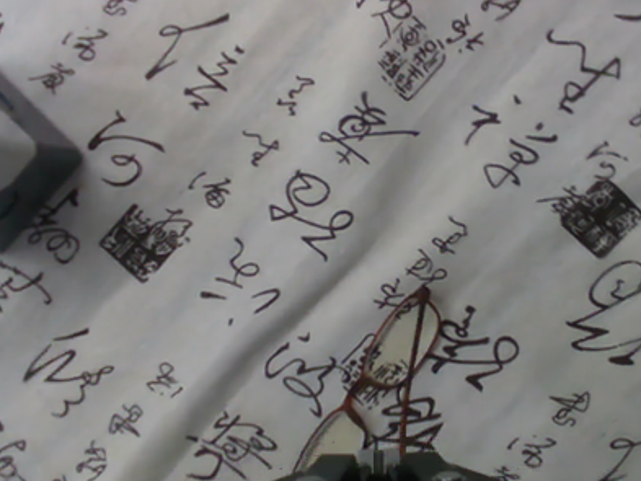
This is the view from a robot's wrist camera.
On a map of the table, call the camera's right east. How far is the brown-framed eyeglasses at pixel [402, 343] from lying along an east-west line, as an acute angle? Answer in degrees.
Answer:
58
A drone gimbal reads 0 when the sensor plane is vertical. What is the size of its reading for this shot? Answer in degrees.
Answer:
79
